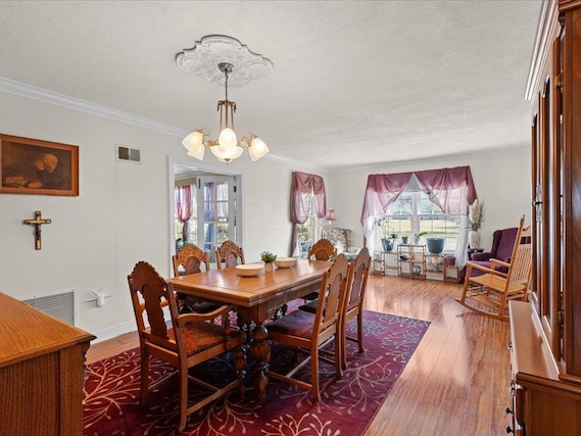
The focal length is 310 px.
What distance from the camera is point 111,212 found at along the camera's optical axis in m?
3.24

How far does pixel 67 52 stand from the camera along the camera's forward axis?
6.83 ft

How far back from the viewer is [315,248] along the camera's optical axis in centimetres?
377

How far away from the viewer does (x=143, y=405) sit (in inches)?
80.6

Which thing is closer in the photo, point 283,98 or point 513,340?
point 513,340

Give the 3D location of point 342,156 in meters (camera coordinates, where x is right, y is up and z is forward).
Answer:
(0.95, 1.11, 5.65)

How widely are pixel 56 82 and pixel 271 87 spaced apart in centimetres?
170

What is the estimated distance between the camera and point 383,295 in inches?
189

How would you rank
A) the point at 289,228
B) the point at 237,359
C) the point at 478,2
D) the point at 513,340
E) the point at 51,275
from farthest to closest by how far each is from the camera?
the point at 289,228 → the point at 51,275 → the point at 237,359 → the point at 478,2 → the point at 513,340

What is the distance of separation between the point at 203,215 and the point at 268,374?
317 centimetres

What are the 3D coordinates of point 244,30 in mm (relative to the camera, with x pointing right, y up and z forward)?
(-265, 1089, 1819)

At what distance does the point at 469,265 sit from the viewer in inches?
158

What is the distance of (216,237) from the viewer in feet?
15.9

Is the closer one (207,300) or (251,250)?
(207,300)

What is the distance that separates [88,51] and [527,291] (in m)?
4.83

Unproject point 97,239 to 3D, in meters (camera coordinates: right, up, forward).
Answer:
(-1.90, -0.21, 3.13)

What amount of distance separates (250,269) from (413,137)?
3.07 meters

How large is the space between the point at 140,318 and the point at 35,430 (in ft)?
3.73

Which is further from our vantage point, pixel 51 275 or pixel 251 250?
pixel 251 250

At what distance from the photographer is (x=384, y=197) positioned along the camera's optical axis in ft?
21.3

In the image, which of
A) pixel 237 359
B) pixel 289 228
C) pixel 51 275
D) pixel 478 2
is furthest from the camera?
pixel 289 228

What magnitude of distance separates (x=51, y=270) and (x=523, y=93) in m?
4.48

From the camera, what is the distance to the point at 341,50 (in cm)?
202
